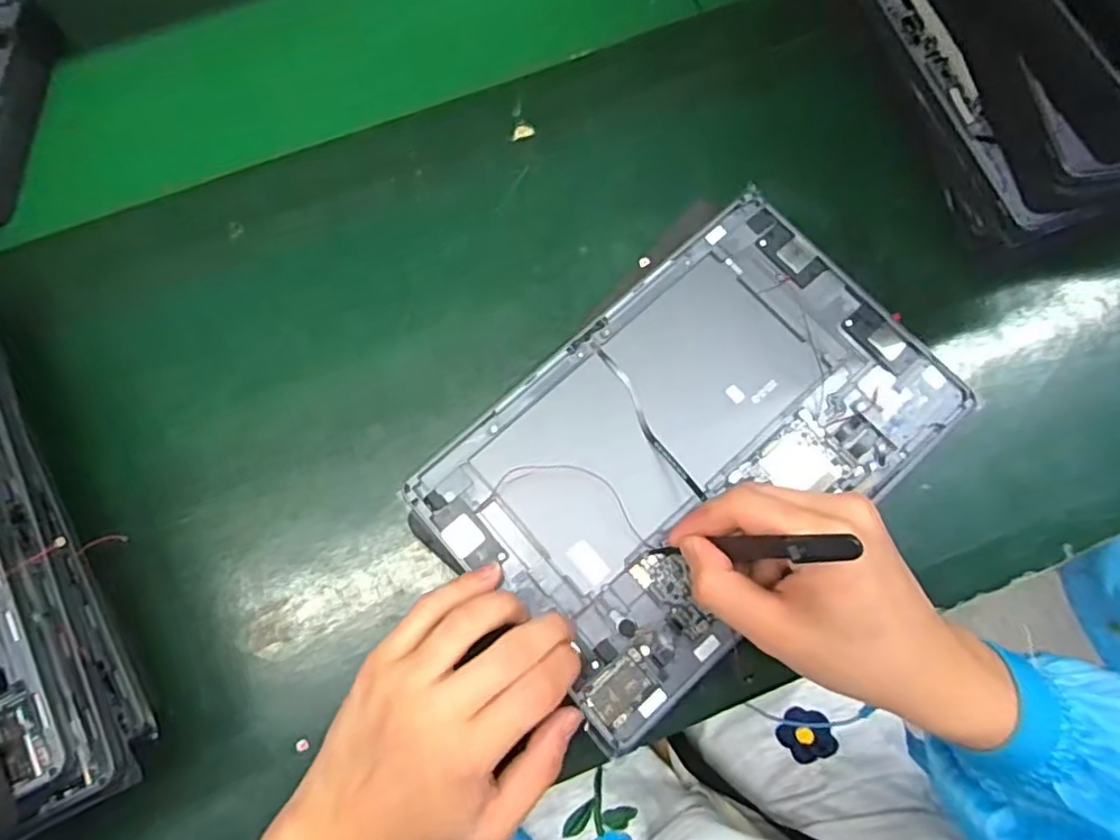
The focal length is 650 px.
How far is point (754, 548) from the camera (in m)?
0.276
